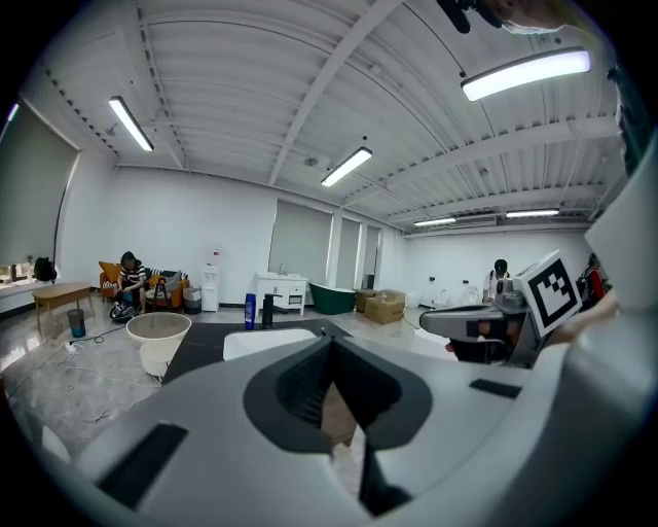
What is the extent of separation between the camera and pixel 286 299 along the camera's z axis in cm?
293.1

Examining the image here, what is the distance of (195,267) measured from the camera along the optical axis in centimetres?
242.6

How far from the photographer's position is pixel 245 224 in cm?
290.8

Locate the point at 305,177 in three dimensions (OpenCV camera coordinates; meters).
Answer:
(-0.501, -1.748, 2.920)

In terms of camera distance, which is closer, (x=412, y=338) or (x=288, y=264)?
(x=412, y=338)

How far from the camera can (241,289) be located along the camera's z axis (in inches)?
114.18

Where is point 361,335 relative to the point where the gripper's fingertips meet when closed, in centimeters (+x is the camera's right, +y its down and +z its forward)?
(51.3, 116.1, 233.2)

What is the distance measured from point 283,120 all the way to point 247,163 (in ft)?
4.332

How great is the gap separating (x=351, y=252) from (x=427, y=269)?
2.779 meters

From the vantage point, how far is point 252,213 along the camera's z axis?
2970 mm

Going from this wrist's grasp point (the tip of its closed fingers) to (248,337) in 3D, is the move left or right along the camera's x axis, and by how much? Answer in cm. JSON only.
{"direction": "left", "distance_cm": 40.5}

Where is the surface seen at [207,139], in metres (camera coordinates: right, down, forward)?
(-1.890, -1.897, 1.618)

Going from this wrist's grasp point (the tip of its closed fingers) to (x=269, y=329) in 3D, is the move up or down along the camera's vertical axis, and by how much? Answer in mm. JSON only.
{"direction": "down", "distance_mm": 292}

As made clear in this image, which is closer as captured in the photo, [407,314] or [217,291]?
[217,291]

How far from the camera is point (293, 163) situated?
7.988 ft

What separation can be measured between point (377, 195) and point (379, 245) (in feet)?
6.231

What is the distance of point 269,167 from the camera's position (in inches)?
100.66

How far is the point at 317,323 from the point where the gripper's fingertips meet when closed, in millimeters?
850

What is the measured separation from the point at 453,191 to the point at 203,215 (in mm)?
5023

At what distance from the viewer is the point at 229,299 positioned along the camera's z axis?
278.3 cm

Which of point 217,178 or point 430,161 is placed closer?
point 430,161

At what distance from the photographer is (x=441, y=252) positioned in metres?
4.384

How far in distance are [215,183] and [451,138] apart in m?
4.027

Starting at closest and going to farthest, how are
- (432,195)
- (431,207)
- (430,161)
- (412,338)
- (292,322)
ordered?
1. (292,322)
2. (430,161)
3. (412,338)
4. (432,195)
5. (431,207)

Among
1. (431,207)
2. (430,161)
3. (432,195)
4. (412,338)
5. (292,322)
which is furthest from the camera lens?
(431,207)

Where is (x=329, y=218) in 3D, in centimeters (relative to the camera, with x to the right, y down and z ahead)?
(-2.2, -116.8, 400.4)

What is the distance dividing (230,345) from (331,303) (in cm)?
279.2
